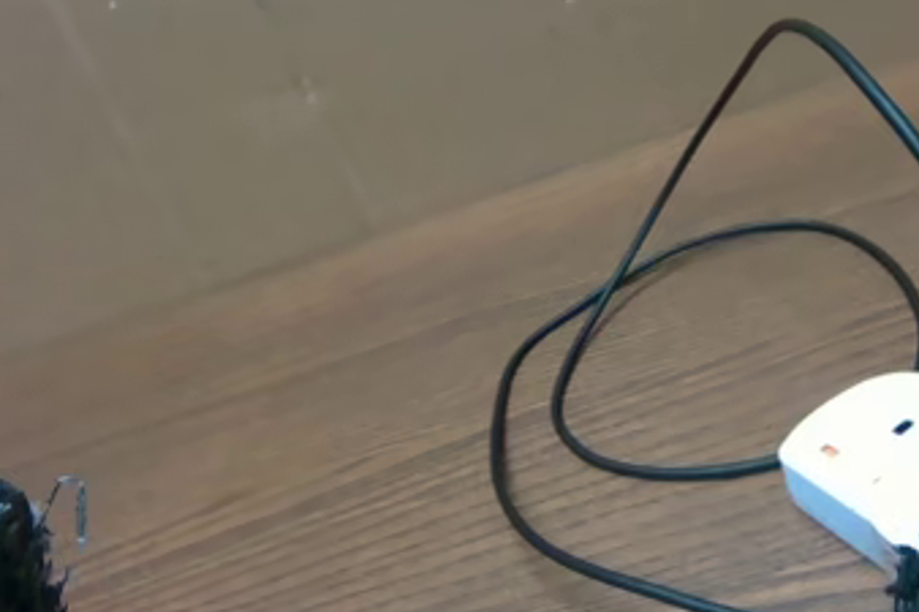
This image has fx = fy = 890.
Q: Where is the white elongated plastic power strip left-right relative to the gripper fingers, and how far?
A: Should be 5.3 inches right.
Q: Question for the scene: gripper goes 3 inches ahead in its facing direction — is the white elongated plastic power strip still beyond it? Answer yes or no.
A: yes
